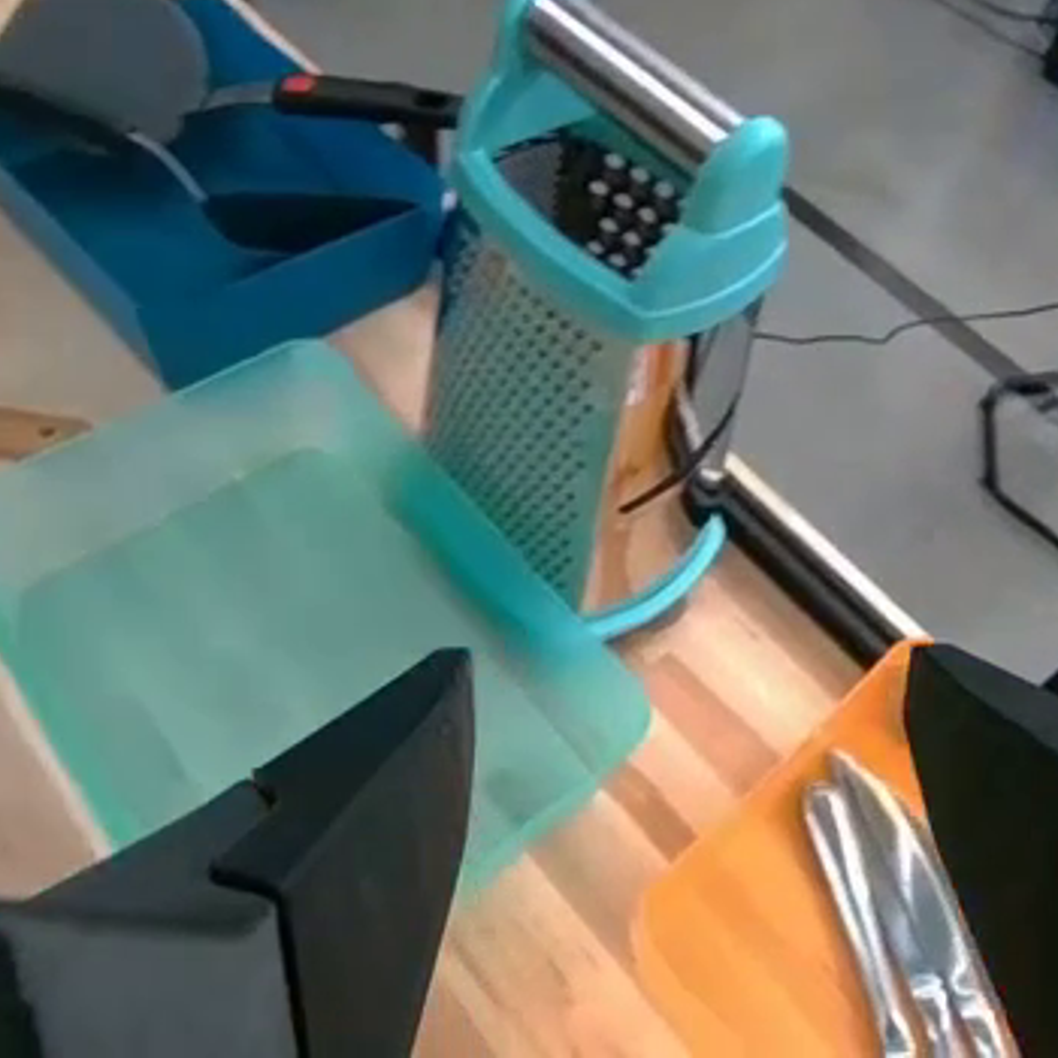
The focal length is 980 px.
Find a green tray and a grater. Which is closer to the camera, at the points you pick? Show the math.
Green tray: at (222, 560), depth ~ 46.8 cm
Grater: at (572, 285), depth ~ 32.6 cm
Compare the depths: 32.6 < 46.8
Closer to the camera: grater
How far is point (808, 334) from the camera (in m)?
1.93
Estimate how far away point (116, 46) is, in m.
0.57
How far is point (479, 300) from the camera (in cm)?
37.4
